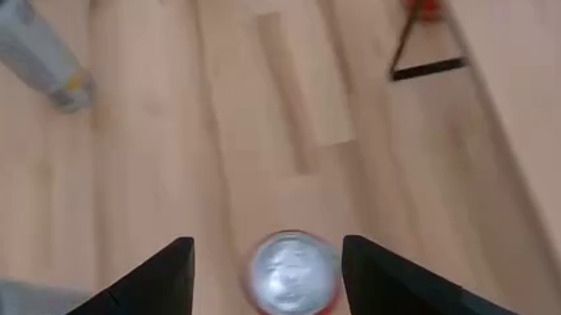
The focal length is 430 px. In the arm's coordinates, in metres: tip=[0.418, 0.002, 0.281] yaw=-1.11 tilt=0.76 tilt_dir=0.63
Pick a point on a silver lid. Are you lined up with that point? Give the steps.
Silver lid: pixel (294, 277)
Going straight down, the gripper lands at: (293, 311)
Offset right in the picture ~ 0.001 m
Offset up in the picture ~ 0.021 m
Picture right, in the arm's axes = (cos(yaw), sin(yaw)) = (cos(-1.11), sin(-1.11)) = (0.445, -0.896)
Picture up, in the arm's axes = (-sin(yaw), cos(yaw)) = (0.896, 0.445)
Move = offset right * picture right + offset up * picture up = 0.001 * (0.445, -0.896) + 0.021 * (0.896, 0.445) = (0.019, 0.008) m
Target = tip + move = (0.418, 0.002) + (0.019, 0.008) = (0.437, 0.010) m
Distance to move = sqrt(0.019**2 + 0.008**2) = 0.021 m
Lined up (within 0.02 m)? 0.021 >= 0.02, so no
